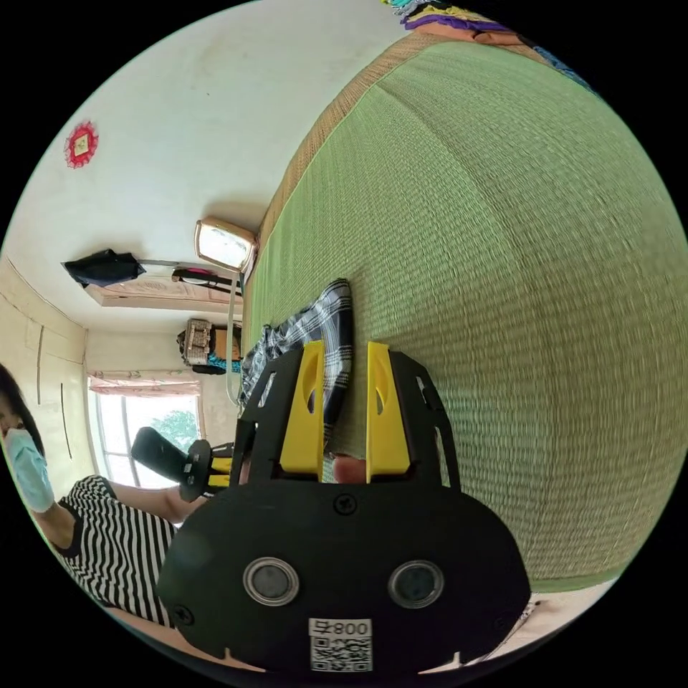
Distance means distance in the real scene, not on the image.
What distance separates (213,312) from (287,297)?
2.004 metres

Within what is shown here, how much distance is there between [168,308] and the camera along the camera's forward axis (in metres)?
1.603

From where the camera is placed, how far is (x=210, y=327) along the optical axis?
2045 mm

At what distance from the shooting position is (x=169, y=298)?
1.549m

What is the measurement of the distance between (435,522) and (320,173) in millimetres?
533

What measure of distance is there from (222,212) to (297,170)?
512mm

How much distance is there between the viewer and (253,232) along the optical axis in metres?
0.902

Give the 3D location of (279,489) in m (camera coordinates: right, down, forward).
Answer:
(-0.020, 0.039, 0.047)

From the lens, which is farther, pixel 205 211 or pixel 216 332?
pixel 216 332

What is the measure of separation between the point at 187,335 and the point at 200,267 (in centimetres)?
121.6

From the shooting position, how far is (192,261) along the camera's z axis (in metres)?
1.038

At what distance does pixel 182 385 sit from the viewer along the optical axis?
2.283m

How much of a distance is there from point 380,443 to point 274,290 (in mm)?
558

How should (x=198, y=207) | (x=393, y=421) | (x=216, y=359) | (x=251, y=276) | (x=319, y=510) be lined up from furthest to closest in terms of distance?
1. (x=216, y=359)
2. (x=251, y=276)
3. (x=198, y=207)
4. (x=393, y=421)
5. (x=319, y=510)

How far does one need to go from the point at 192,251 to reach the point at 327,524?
147.7 cm

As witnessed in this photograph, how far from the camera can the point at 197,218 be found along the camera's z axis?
706mm

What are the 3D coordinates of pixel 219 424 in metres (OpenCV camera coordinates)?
(-1.944, 1.127, 2.556)

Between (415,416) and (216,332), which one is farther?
(216,332)

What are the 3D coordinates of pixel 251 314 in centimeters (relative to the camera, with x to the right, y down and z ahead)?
(-44.4, -16.0, 85.4)

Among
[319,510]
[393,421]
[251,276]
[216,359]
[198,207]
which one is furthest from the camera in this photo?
[216,359]

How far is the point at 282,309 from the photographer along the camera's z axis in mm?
463

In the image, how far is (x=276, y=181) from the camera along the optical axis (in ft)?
2.104
